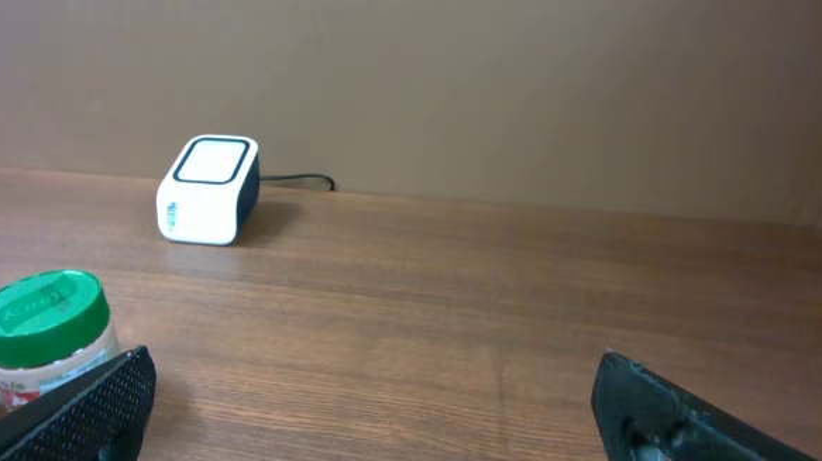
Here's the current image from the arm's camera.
Is the jar at (x=44, y=326) beyond where the jaws end up after a 0.2 m advance along their pointing direction? Write 1 for yes and 0 for no.

0

Horizontal alignment with the jar at (x=44, y=326) requires moving which way, left or right?

left

